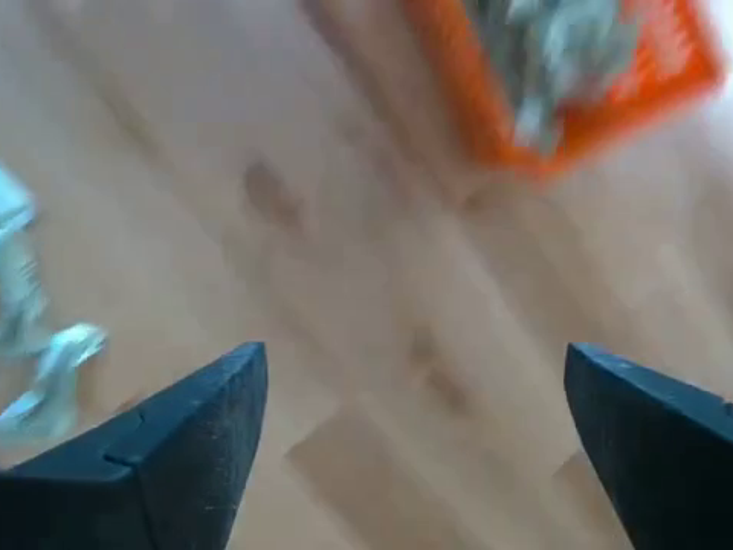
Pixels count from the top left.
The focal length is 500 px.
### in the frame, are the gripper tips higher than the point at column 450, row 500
yes

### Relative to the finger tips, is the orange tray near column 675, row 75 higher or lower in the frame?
higher

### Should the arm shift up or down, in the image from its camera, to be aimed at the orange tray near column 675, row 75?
up

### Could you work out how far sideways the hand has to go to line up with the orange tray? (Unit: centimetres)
12.6 cm to the right

